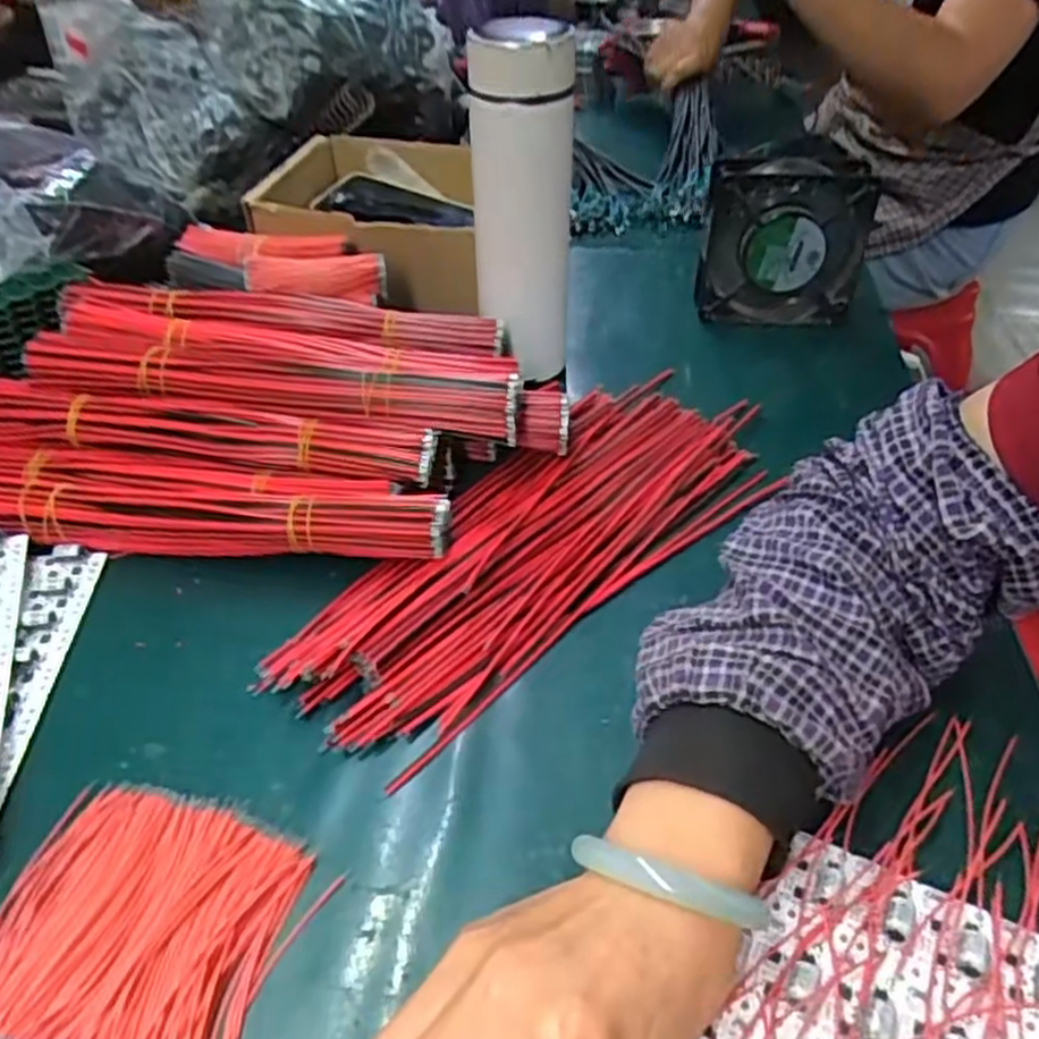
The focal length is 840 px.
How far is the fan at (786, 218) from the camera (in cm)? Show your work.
Edges: (802, 135), (801, 326)
Actual size ≈ 14.4 cm
Size in the image = √((802 - 801)² + (326 - 135)²) = 191 px
Depth = focal length × actual size / size in the image = 840 × 14.4 / 191 = 63.3 cm
